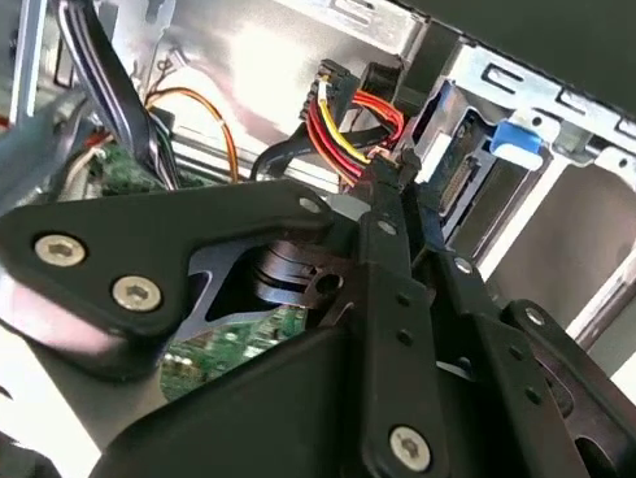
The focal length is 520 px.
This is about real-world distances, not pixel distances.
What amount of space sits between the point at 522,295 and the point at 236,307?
204 mm

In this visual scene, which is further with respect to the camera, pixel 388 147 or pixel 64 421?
pixel 388 147

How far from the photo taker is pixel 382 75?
0.27 metres

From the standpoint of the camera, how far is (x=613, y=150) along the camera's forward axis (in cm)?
16.4

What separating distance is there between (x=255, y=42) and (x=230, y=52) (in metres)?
0.02

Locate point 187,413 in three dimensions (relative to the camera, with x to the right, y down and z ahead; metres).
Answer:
(-0.016, 0.022, 0.065)

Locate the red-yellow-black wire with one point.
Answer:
(336, 134)

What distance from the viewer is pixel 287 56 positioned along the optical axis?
0.30 meters

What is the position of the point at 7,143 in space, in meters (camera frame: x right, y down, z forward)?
(-0.123, -0.038, 0.211)

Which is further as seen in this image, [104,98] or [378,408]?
[104,98]

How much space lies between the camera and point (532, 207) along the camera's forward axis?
0.591 ft

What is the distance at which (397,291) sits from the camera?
0.09 metres

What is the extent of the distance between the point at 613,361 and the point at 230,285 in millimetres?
163

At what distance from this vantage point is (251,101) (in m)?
0.32

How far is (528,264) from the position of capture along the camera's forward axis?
0.27 meters

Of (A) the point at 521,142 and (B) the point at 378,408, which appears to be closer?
(B) the point at 378,408

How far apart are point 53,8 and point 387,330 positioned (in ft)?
0.51

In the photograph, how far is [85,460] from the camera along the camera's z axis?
0.07 meters
